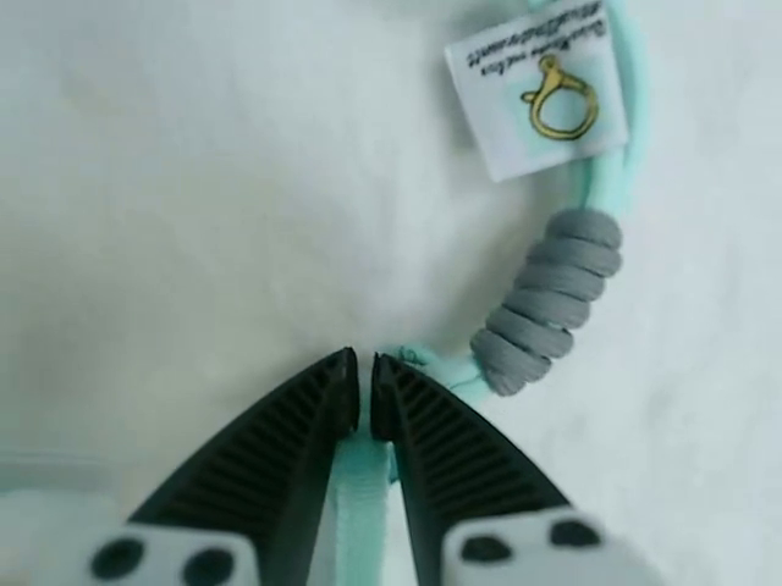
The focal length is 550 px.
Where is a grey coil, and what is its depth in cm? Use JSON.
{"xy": [550, 299], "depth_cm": 11.8}
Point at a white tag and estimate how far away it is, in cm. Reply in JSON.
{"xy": [538, 92], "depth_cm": 11.6}
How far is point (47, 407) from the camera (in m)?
0.140
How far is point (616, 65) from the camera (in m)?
0.115
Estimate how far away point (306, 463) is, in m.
0.098
